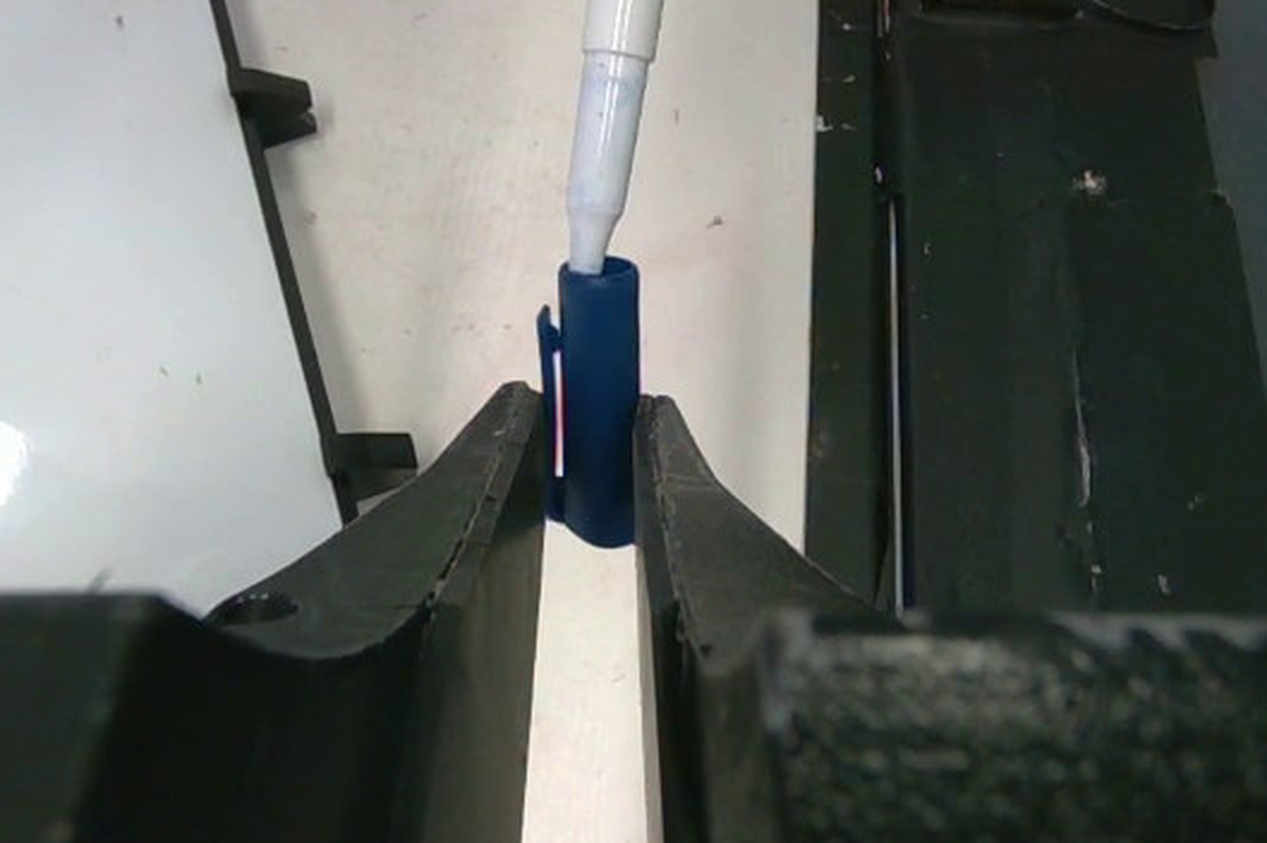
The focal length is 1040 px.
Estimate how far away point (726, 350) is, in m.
0.38
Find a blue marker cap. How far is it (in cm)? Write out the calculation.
Location: (590, 501)
Edges: (588, 277), (594, 545)
Size in the image = √((594 − 588)² + (545 − 277)²) = 268 px
Physical size ≈ 3.8 cm
Distance from the camera = focal length × physical size ÷ size in the image = 1040 × 3.8 ÷ 268 = 14.7 cm
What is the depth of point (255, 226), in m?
0.35
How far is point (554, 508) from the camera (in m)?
0.14
